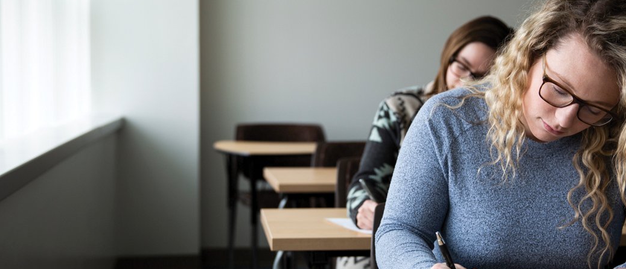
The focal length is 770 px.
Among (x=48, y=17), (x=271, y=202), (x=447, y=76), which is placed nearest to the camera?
(x=447, y=76)

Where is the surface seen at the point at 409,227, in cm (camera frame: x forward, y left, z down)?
(149, -19, 18)

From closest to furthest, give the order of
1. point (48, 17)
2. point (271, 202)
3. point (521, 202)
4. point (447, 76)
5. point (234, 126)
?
1. point (521, 202)
2. point (447, 76)
3. point (48, 17)
4. point (271, 202)
5. point (234, 126)

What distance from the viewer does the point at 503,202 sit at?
1.50 m

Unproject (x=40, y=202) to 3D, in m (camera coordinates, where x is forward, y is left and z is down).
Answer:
(2.23, 0.78, 0.20)

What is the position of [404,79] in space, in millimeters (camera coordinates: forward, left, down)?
(5240, -623, -377)

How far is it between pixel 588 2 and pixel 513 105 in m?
0.24

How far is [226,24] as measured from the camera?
500cm

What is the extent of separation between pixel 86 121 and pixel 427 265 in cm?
285

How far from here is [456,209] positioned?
1522mm

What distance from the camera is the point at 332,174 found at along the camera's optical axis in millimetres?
3330

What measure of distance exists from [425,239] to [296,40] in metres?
3.71

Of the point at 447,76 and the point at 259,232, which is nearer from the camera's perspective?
the point at 447,76

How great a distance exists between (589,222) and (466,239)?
0.25 m

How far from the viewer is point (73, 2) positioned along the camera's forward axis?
13.3 ft

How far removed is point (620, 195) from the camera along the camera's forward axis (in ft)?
5.03

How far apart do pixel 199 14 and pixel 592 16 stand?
3.75 meters

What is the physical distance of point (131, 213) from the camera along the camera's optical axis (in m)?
4.69

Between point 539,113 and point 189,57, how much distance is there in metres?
3.45

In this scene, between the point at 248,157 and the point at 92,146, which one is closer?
the point at 92,146

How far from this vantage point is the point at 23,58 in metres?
2.82

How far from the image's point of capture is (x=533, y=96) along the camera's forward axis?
1456 mm

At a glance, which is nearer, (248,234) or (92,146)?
(92,146)
